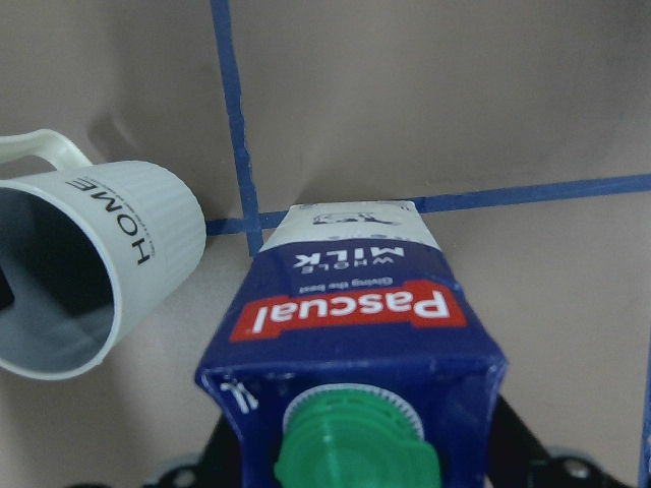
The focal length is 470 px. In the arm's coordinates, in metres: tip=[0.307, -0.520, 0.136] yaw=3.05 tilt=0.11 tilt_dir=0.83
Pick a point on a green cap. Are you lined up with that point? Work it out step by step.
Green cap: pixel (349, 439)
Where the gripper would land: (361, 290)
Gap right in the image ≈ -0.003 m
Gap up in the image ≈ 0.029 m (measured parallel to the ground, though from here the point appears below the landing spot)
Image right, in the arm's axes = (cos(yaw), sin(yaw)) = (cos(3.05), sin(3.05)) = (-0.996, 0.091)
Image up, in the arm's axes = (-sin(yaw), cos(yaw)) = (-0.091, -0.996)
Move = gap right × image right + gap up × image up = -0.003 × (-0.996, 0.091) + 0.029 × (-0.091, -0.996) = (0.000, -0.029) m
Target = tip + move = (0.307, -0.520) + (0.000, -0.029) = (0.307, -0.549) m
Length of the move = √(0.000² + (-0.029)²) = 0.029 m
Lined up (within 0.02 m)? 0.029 ≥ 0.02, so no
